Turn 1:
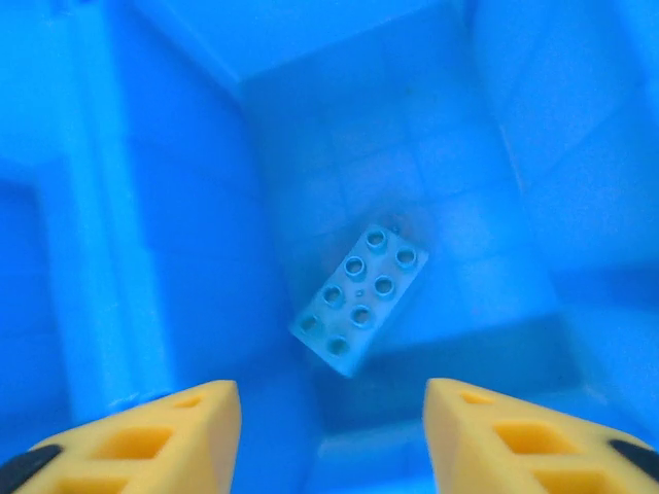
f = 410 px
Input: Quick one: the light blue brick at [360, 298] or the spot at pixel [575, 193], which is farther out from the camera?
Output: the light blue brick at [360, 298]
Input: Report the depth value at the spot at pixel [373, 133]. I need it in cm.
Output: around 21.5 cm
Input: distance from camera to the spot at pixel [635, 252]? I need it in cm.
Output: around 11.8 cm
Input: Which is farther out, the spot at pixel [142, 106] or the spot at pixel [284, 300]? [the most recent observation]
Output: the spot at pixel [284, 300]
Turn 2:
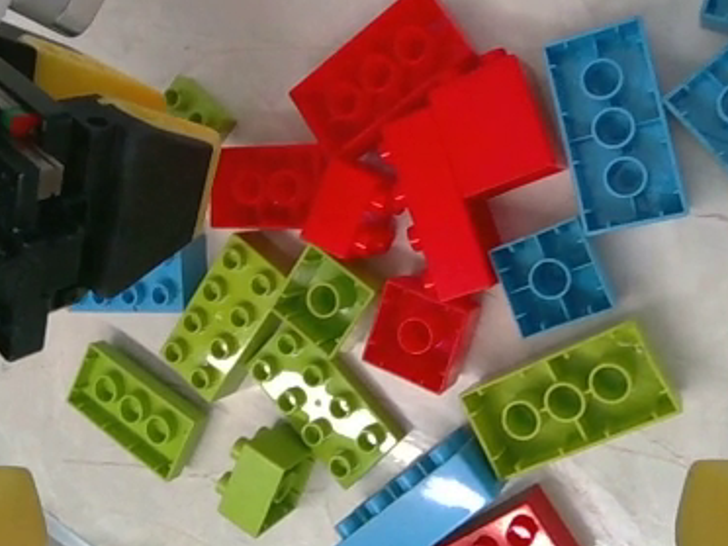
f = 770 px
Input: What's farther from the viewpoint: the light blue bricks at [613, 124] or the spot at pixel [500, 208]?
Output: the spot at pixel [500, 208]
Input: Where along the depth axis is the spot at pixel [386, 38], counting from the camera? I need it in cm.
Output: around 26.7 cm
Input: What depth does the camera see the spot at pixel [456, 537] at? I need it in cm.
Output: around 27.8 cm
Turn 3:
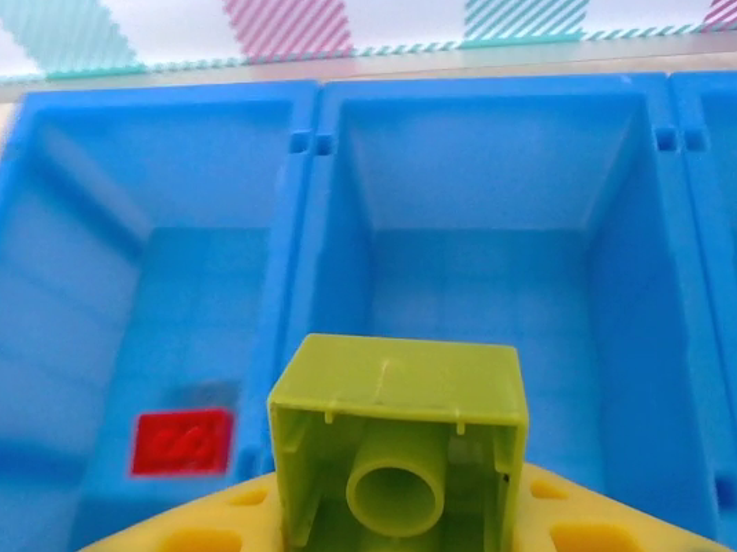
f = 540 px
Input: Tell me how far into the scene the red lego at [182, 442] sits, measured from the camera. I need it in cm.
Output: around 27.5 cm
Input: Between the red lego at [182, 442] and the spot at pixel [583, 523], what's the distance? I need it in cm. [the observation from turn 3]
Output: around 24.7 cm
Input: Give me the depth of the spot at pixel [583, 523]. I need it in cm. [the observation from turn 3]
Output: around 6.7 cm
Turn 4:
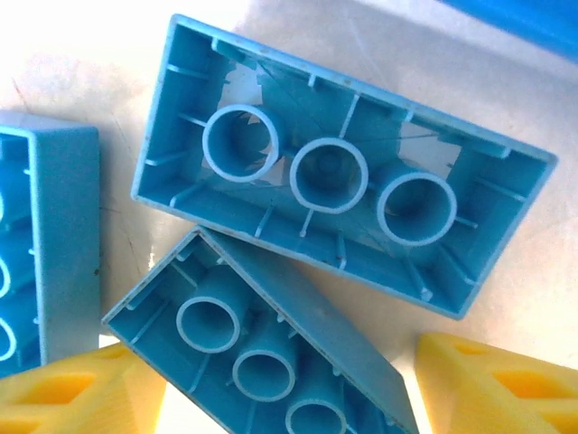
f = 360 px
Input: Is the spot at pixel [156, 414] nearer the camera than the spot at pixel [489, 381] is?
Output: no
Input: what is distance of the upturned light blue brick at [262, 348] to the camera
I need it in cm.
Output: around 7.1 cm
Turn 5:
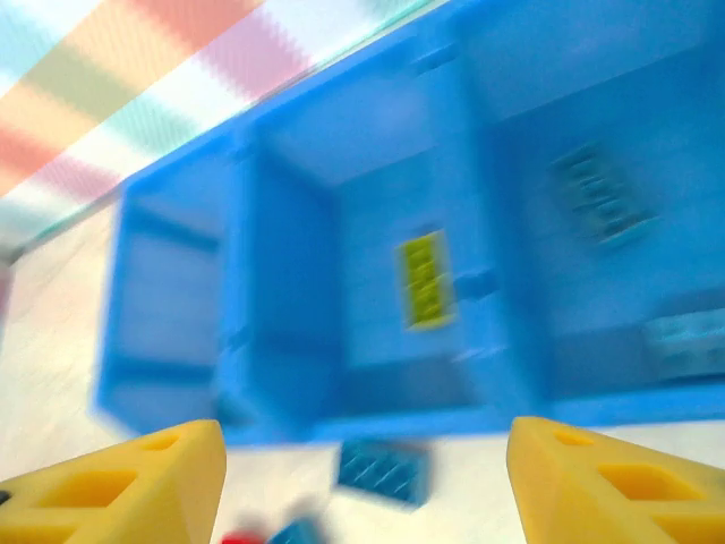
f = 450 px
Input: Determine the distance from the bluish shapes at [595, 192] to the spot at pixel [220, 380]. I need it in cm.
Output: around 26.9 cm
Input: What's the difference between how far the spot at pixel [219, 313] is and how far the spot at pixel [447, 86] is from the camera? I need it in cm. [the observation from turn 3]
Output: around 8.7 cm
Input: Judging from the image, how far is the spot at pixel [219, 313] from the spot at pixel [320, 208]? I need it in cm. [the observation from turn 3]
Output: around 13.8 cm
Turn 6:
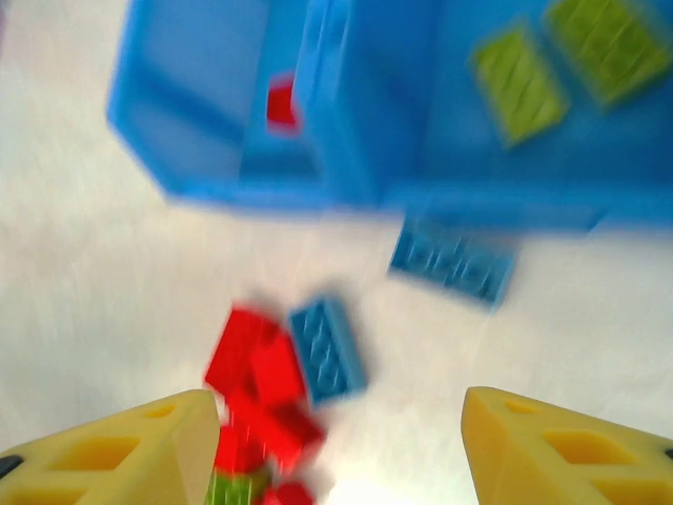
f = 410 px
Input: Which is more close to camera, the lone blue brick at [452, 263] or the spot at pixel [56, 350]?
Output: the lone blue brick at [452, 263]
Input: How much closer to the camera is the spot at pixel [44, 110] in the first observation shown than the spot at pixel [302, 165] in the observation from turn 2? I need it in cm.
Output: 6.7 cm
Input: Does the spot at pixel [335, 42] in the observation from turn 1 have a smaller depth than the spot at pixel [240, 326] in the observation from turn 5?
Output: yes
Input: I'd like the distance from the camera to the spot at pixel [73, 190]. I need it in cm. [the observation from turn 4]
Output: around 7.5 cm
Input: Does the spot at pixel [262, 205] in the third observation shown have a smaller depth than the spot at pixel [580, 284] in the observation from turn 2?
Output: no
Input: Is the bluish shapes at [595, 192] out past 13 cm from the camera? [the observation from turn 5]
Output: yes
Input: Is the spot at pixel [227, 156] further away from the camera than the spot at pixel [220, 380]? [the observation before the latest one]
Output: yes
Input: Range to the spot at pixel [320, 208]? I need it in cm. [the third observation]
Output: around 22.3 cm
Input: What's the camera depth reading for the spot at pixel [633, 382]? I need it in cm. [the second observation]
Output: around 24.9 cm
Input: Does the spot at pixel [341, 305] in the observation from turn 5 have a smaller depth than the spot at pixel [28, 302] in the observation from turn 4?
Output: no
